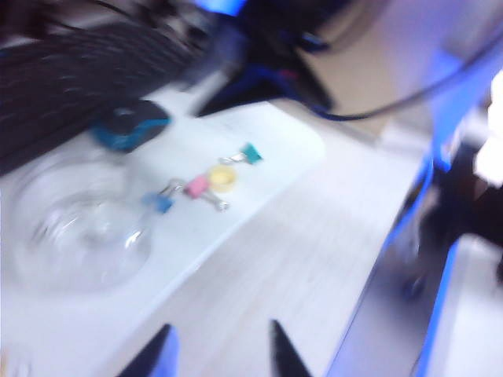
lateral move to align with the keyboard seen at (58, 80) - 224 mm to the left
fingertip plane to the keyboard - 356 mm
